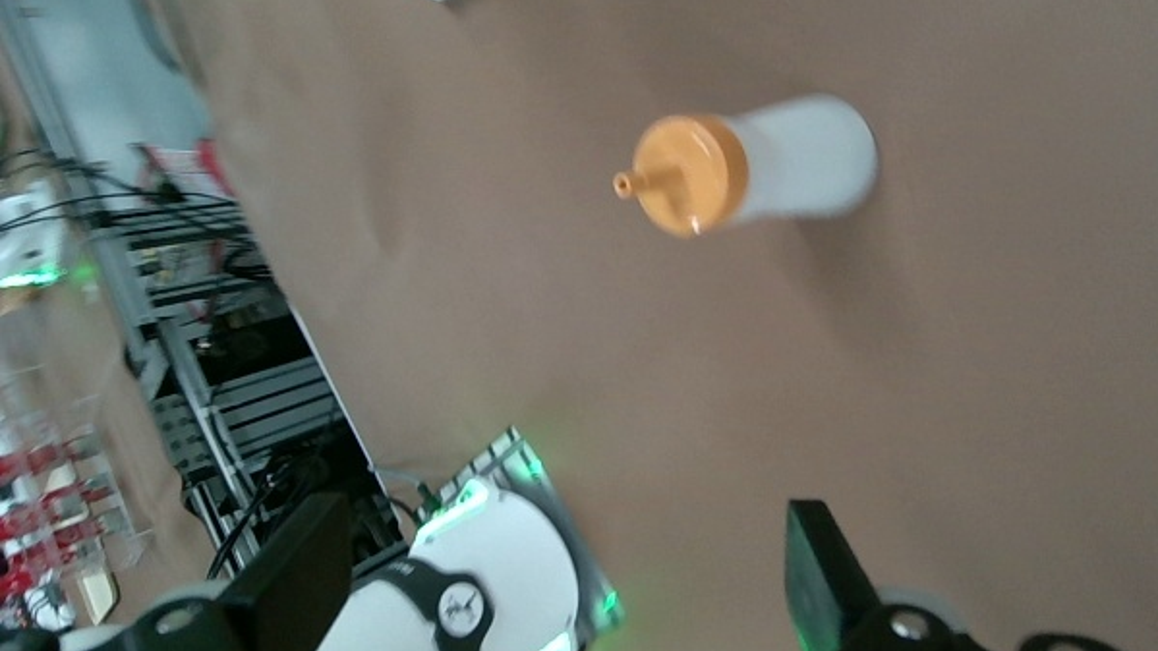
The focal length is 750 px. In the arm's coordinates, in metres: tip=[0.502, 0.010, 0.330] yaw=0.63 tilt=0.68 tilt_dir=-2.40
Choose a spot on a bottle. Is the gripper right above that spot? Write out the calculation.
Bottle: at (797, 157)
Spot straight below the gripper: (968, 259)
Error right in the picture ~ -0.064 m
Error up in the picture ~ 0.060 m
Picture right, in the arm's axes = (cos(yaw), sin(yaw)) = (cos(0.63), sin(0.63)) = (0.808, 0.589)
Picture up, in the arm's axes = (-sin(yaw), cos(yaw)) = (-0.589, 0.808)
Move = error right * picture right + error up * picture up = -0.064 * (0.808, 0.589) + 0.060 * (-0.589, 0.808) = (-0.087, 0.011) m
New position = tip + move = (0.502, 0.010) + (-0.087, 0.011) = (0.415, 0.021) m
Length of the move = sqrt((-0.087)**2 + 0.011**2) = 0.088 m
Lined up (within 0.02 m)? 0.088 >= 0.02, so no
